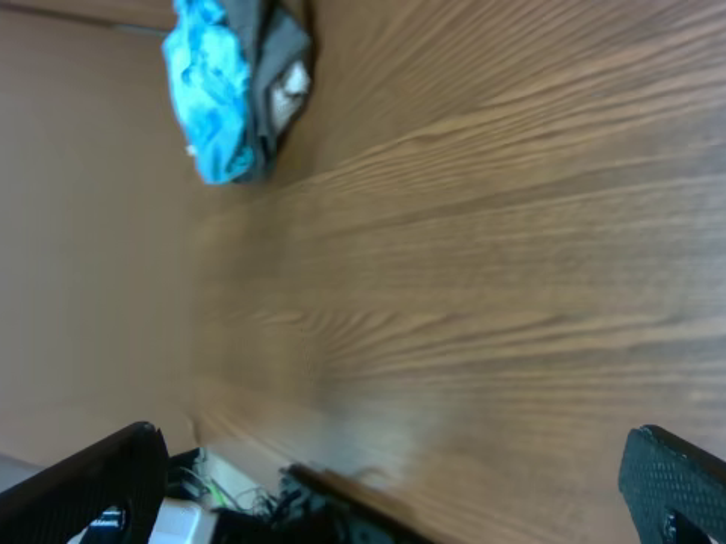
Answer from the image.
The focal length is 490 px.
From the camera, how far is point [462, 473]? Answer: The z-distance from the camera to point [462, 473] is 40.2 cm.
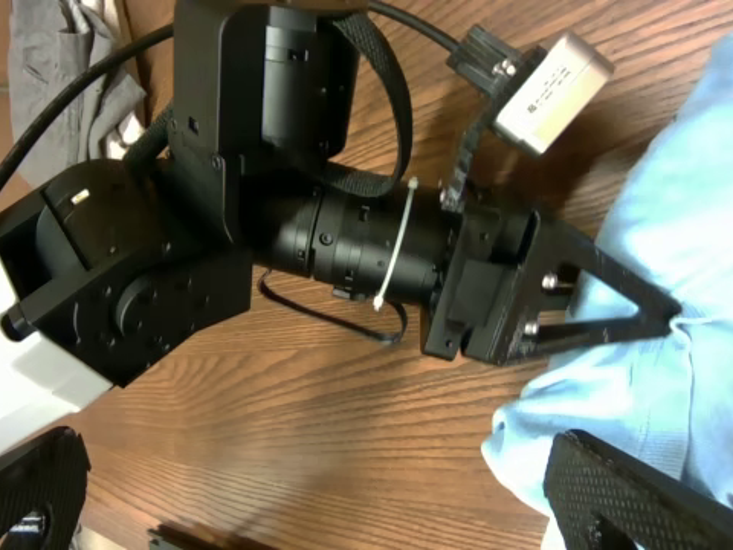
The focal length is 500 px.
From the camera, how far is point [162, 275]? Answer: The z-distance from the camera to point [162, 275] is 16.7 cm.
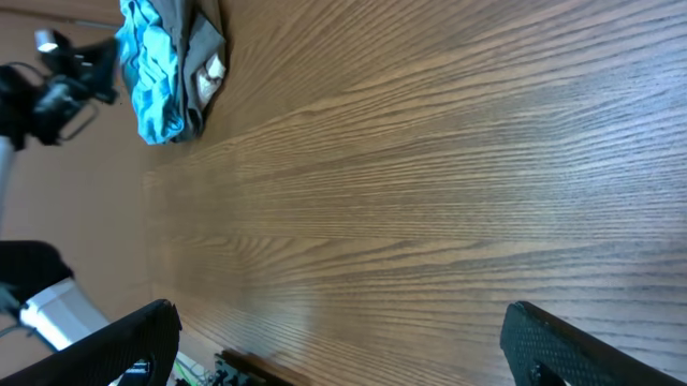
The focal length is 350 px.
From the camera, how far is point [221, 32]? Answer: The z-distance from the camera to point [221, 32] is 54.8 cm.
